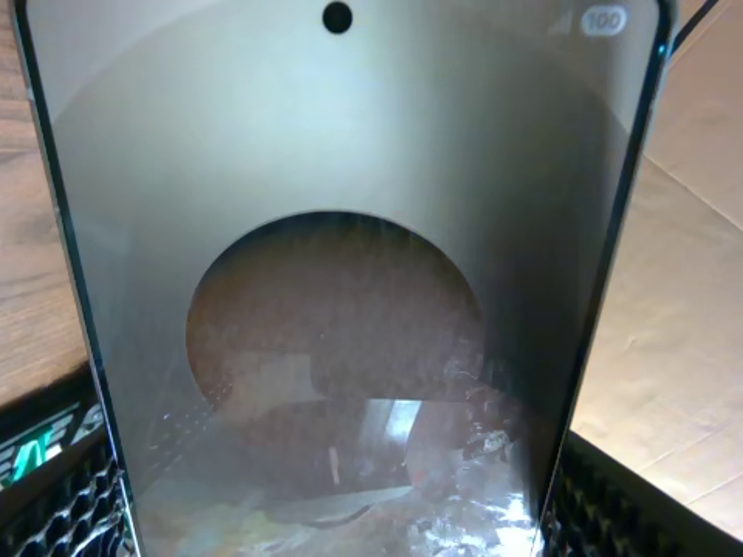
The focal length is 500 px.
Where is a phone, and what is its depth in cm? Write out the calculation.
Pixel: (342, 167)
Edge pixels: (71, 277), (606, 277)
Size in pixels = 606 − 71 = 535 px
Actual size ≈ 8.9 cm
Depth = focal length × actual size ÷ size in pixels = 500 × 8.9 ÷ 535 = 8.3 cm
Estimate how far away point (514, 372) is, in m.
0.088
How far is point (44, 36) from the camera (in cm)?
7.1
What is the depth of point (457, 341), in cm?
8.6
